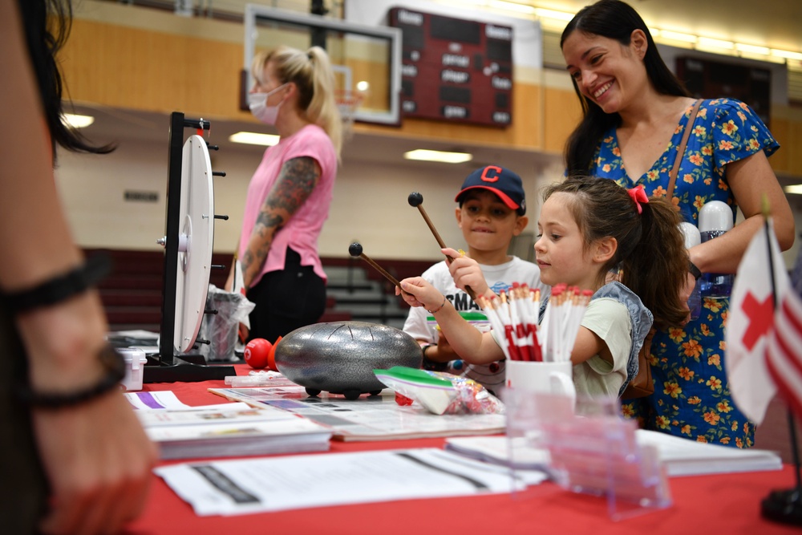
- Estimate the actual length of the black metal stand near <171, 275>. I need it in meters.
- Probably 0.49 m.
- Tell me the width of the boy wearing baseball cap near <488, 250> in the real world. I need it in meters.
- Maybe 0.26 m.
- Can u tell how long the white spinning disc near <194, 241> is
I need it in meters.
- It measures roughly 0.39 m.
